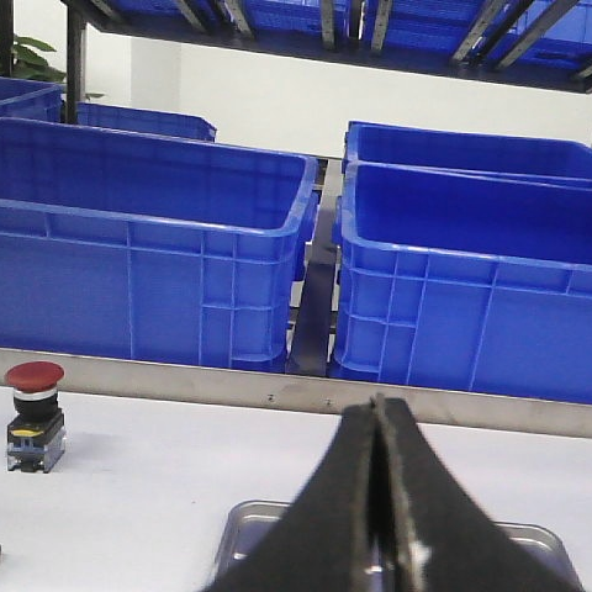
Query: How much space is there between your fingertips and the silver-grey tray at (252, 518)?
Result: 35.4cm.
